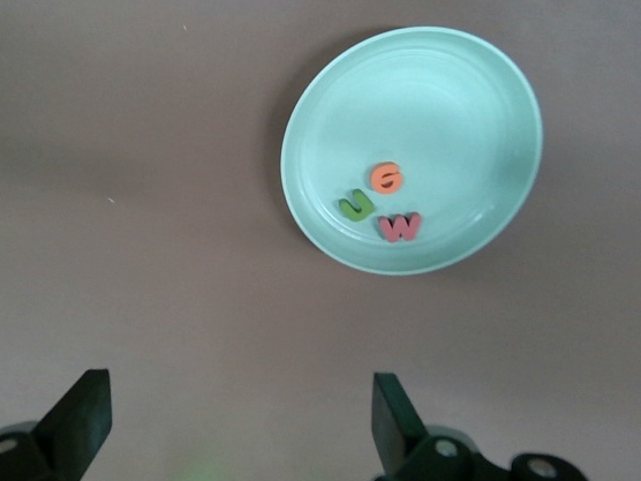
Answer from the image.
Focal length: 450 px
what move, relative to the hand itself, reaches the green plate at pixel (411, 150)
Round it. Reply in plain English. The move is 12 cm right, 9 cm up and 21 cm forward.
